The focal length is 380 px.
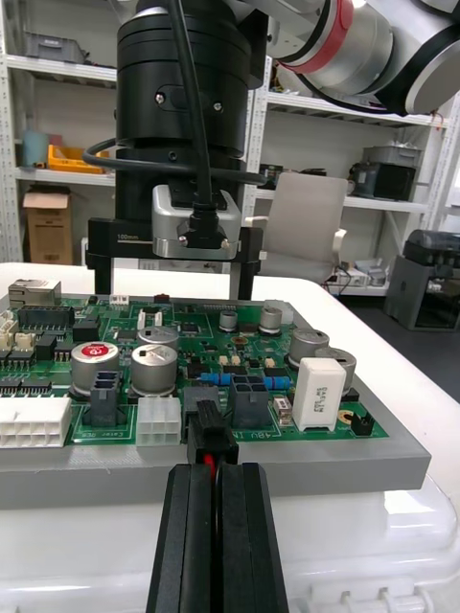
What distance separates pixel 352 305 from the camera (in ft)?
9.91

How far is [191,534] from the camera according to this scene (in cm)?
8.3

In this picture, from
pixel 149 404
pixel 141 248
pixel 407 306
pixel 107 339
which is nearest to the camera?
pixel 149 404

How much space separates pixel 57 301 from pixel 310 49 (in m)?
0.26

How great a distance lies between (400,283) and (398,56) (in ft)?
8.69

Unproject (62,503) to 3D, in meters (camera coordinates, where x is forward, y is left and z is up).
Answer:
(0.112, 0.049, -0.060)

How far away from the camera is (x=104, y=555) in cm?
12.4

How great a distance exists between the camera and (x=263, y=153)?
107.22 inches

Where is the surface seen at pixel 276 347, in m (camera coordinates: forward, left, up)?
(0.206, -0.027, -0.023)

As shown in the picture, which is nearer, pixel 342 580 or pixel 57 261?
pixel 342 580

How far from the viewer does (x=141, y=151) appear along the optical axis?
229mm

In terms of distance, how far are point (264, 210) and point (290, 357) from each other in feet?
8.45

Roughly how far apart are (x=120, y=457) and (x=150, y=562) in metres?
0.05

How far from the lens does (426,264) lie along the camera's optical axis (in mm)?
2518

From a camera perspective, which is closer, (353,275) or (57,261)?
(57,261)

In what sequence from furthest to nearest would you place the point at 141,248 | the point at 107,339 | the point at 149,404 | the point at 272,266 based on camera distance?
the point at 272,266 → the point at 141,248 → the point at 107,339 → the point at 149,404

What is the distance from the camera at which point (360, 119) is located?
272.3 cm

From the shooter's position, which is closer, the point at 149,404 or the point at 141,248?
the point at 149,404

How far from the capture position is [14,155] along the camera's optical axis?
2236mm

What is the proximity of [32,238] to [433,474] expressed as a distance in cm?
256.1

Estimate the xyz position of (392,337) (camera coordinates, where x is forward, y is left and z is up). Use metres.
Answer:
(2.479, -1.095, -0.215)

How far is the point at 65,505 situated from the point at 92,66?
99.87 inches

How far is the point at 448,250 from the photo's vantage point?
8.100 ft
